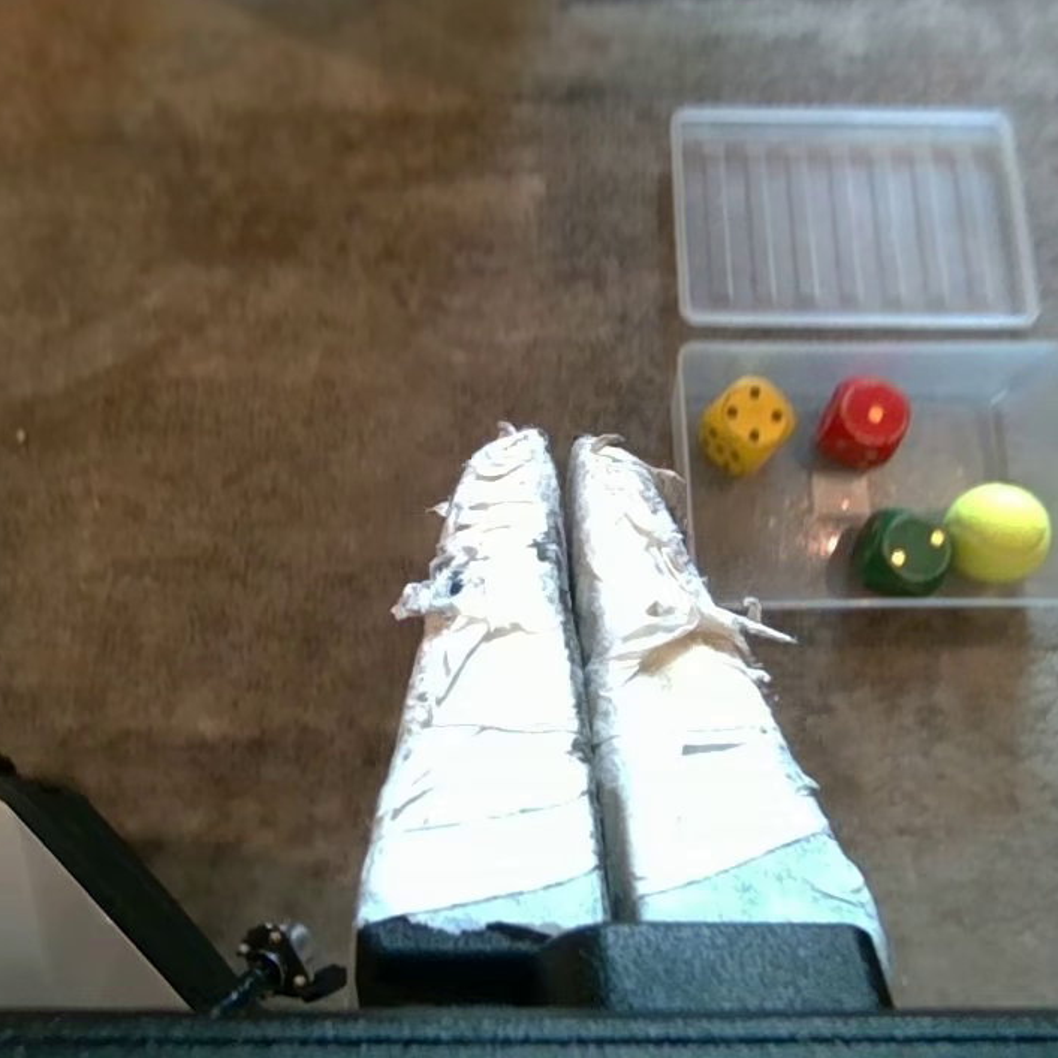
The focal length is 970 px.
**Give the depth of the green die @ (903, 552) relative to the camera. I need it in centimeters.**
64.3 cm

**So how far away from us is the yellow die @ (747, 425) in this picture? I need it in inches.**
26.0 in

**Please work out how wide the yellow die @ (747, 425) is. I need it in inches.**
2.7 in

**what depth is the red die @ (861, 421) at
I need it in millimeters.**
665 mm

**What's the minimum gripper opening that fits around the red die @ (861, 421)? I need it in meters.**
0.056 m

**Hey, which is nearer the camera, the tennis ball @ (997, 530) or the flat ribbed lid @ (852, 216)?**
the tennis ball

